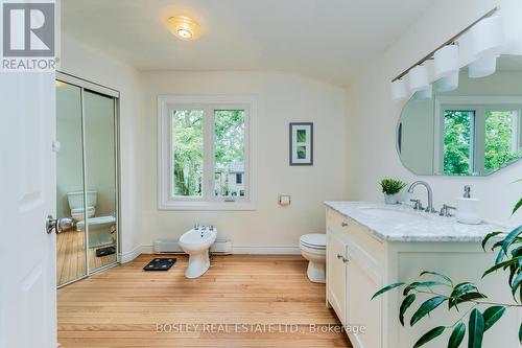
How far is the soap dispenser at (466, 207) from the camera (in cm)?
128.1
